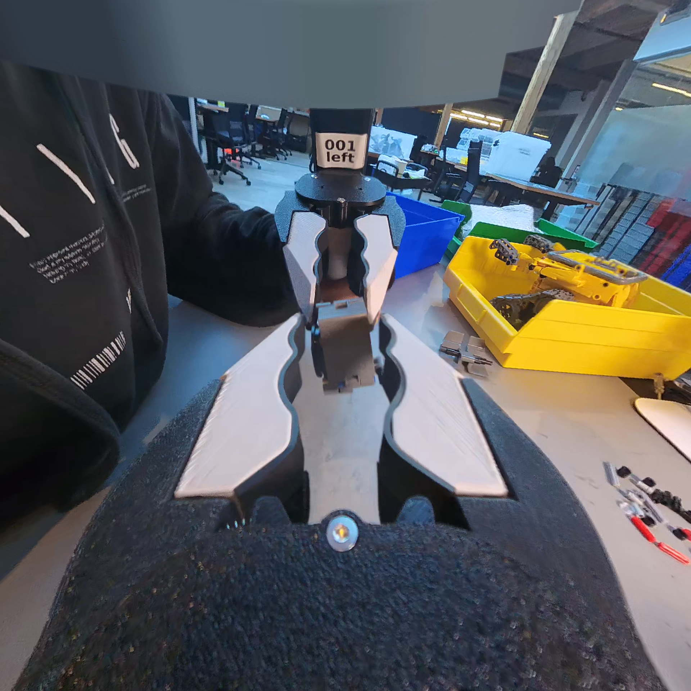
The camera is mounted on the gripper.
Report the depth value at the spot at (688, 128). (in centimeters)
roughly 356.0 cm
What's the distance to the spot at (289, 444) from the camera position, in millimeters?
roughly 72 mm
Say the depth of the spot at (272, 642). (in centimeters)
roughly 4.0 cm
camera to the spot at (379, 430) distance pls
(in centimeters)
roughly 25.3 cm
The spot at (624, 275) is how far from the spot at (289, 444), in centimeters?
roughly 49.2 cm
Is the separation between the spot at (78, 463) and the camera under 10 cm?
no
